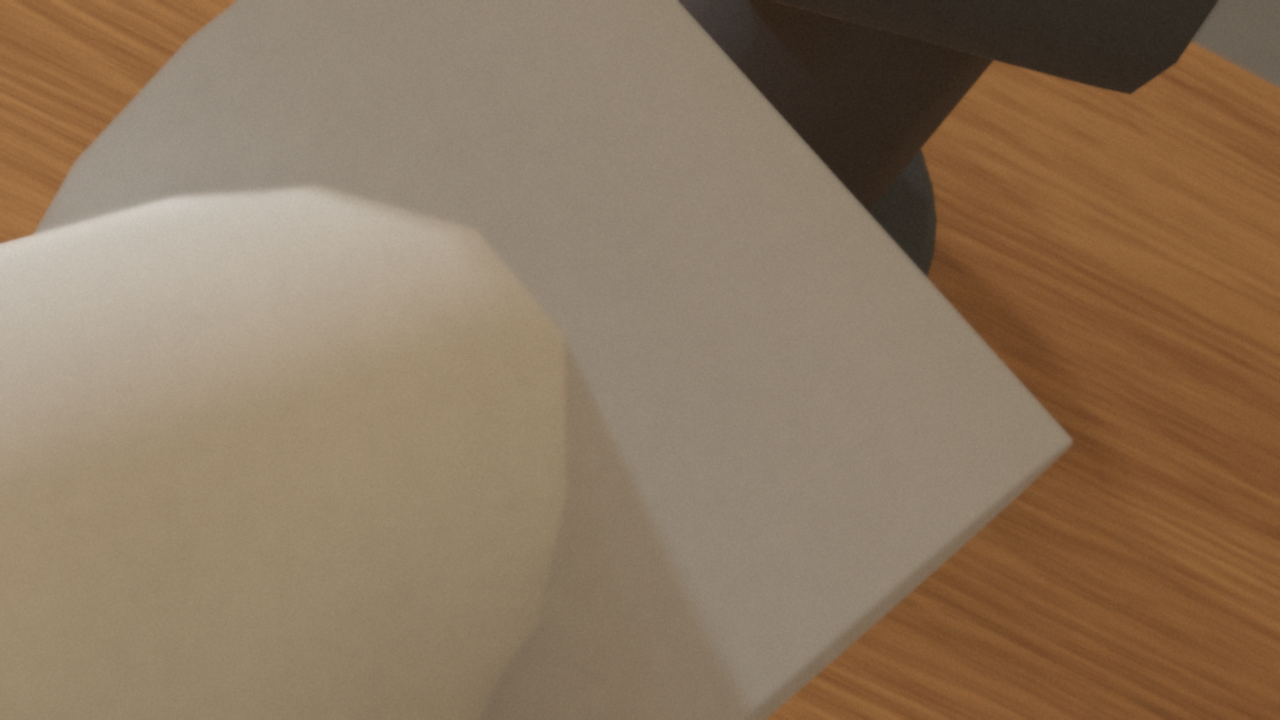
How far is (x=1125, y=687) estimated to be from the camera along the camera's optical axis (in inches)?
24.97

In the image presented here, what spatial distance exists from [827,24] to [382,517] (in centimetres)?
35.8

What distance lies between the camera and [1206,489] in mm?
671

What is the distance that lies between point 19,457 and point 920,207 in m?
0.474

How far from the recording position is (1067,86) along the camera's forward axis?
719mm

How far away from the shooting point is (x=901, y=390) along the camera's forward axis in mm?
210

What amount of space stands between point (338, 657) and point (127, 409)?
23 mm

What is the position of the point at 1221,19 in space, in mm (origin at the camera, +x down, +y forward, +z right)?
(-227, 1832, 388)

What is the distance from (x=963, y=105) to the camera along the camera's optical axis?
0.702m

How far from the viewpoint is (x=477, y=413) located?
19.8 centimetres

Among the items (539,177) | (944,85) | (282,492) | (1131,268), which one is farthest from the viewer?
(1131,268)

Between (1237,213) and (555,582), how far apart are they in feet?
1.780

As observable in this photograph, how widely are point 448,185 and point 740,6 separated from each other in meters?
0.351

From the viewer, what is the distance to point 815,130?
56.0 cm

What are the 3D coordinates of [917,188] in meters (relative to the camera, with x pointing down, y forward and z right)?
(-0.040, 0.637, 0.064)

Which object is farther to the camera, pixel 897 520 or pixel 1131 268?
pixel 1131 268

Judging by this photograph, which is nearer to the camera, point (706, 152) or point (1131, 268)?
point (706, 152)

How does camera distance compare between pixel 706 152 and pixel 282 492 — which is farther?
pixel 706 152

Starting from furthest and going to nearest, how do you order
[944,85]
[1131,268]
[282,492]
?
[1131,268] → [944,85] → [282,492]

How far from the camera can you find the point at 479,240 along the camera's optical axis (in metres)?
0.207

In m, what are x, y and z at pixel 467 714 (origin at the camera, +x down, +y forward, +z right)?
(0.027, 0.208, -0.013)

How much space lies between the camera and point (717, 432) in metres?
0.204

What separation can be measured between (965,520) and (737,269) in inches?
1.01
